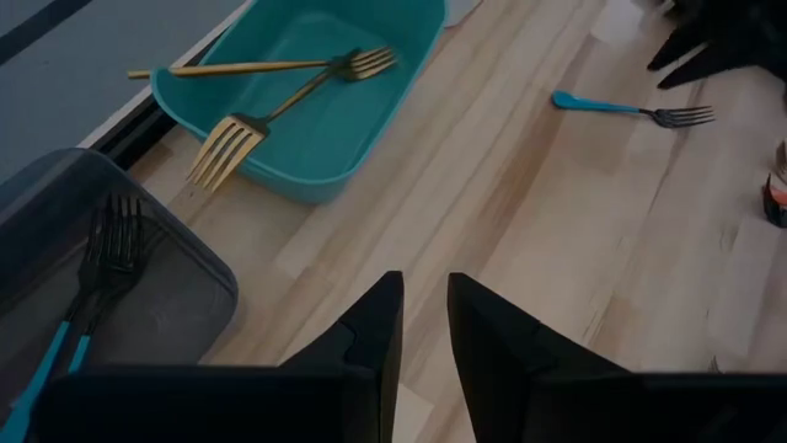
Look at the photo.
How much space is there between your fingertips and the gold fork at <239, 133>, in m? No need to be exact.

About 0.19 metres.

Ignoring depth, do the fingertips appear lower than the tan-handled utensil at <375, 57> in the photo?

Yes.

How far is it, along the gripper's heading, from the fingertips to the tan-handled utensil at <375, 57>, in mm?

About 301 millimetres.

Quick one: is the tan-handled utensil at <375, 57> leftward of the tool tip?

Yes.

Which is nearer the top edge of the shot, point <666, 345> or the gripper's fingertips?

The gripper's fingertips.

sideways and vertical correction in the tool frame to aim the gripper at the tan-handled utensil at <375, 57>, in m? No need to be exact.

0.03 metres to the left and 0.08 metres up.

